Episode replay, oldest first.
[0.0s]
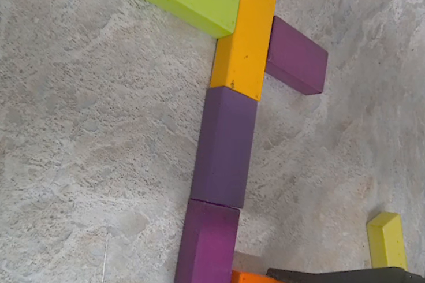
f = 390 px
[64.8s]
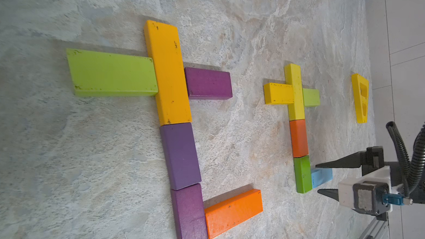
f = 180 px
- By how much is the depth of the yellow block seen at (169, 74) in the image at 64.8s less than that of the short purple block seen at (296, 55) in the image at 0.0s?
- 7.2 centimetres
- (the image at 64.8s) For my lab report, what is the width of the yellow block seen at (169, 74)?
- 2.7 centimetres
